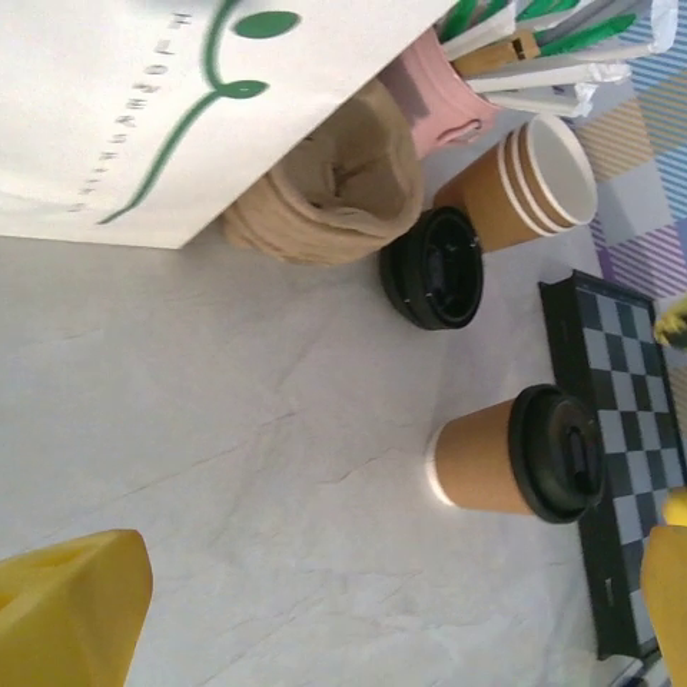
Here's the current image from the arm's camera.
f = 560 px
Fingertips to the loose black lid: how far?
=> 13.5 in
